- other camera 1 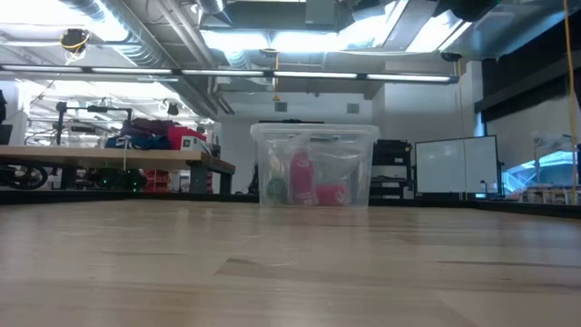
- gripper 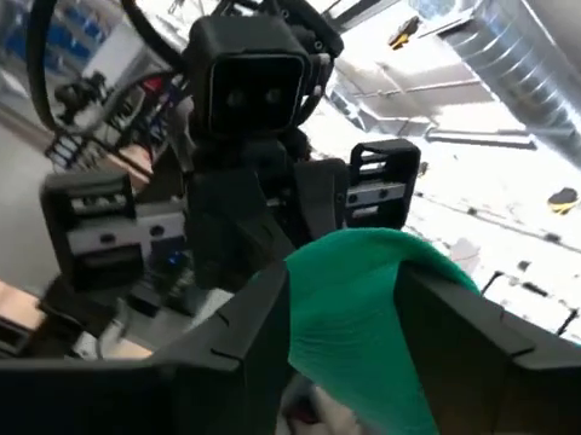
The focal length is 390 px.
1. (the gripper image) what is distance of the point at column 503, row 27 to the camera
Approximately 234.0 cm.
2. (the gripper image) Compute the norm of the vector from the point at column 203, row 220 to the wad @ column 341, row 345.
Approximately 6.9 cm.
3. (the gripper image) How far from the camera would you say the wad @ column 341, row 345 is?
Approximately 10.3 cm.
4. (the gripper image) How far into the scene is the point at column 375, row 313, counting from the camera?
Approximately 10.0 cm.
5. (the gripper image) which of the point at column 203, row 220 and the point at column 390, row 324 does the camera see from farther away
The point at column 203, row 220.
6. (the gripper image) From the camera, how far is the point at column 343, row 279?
Approximately 10.1 cm.
